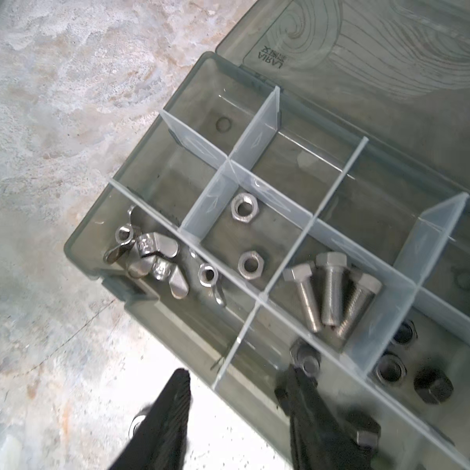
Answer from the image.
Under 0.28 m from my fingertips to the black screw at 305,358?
yes
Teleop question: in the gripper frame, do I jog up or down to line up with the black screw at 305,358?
down
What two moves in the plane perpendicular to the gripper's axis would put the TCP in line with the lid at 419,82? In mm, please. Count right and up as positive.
+170, +92
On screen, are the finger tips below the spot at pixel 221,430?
no
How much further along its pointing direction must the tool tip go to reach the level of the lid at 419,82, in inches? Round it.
8
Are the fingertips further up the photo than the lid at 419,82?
no
